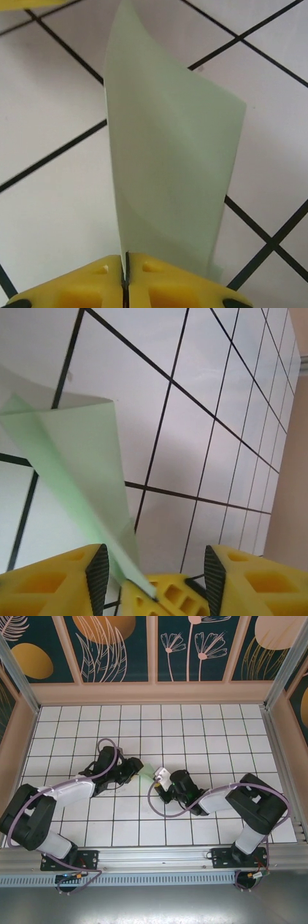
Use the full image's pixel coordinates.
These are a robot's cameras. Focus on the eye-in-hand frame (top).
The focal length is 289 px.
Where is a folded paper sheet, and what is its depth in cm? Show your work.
Location: (172, 169)
Edge pixels: (109, 128), (235, 151)
Apparent size = √((235 - 109)² + (151 - 128)²) = 128 px
True size ≈ 6.8 cm
Depth = focal length × true size / apparent size = 289 × 6.8 / 128 = 15.4 cm
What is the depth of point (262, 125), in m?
0.162
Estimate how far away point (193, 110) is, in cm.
16.2
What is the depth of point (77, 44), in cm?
18.8
